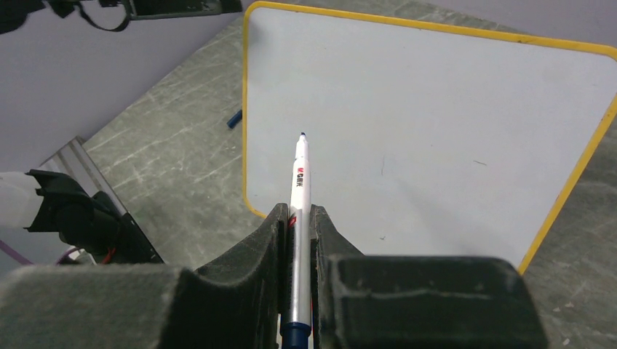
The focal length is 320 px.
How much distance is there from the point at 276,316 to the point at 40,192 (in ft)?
1.501

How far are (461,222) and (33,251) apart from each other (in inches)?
27.76

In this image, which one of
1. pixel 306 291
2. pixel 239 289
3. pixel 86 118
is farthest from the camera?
pixel 86 118

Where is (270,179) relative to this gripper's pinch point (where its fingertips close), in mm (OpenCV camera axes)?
(-53, -11, 273)

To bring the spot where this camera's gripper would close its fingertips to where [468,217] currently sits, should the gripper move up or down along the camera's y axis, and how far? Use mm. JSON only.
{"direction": "down", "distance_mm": 25}

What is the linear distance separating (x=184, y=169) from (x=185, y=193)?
53 mm

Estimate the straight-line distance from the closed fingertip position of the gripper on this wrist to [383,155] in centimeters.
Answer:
19.8

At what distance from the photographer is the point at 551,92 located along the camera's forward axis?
0.783ft

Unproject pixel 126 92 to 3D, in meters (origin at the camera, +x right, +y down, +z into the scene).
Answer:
(-0.428, -0.183, 0.713)

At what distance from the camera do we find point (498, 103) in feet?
0.856

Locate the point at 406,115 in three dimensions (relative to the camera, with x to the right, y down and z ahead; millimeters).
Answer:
(89, -56, 304)

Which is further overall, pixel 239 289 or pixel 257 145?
pixel 257 145

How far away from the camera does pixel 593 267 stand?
0.362 m

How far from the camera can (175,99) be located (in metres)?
0.683

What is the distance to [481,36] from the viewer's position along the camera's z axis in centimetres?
24.9

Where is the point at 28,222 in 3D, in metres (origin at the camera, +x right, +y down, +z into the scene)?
(-0.365, 0.062, 0.397)

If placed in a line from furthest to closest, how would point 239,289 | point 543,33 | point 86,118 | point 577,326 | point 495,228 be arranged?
point 86,118, point 543,33, point 577,326, point 495,228, point 239,289

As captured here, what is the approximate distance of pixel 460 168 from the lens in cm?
30.1

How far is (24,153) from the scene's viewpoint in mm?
637

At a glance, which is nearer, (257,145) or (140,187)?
(257,145)

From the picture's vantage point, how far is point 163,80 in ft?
2.395

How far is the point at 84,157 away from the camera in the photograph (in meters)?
0.655

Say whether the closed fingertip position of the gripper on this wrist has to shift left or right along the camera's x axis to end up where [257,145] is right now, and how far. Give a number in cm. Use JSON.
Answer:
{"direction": "left", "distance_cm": 6.8}

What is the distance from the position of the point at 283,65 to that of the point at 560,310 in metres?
0.412

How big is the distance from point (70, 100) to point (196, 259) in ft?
1.500

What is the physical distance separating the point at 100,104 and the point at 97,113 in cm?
2.3

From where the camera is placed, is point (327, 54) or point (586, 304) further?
point (586, 304)
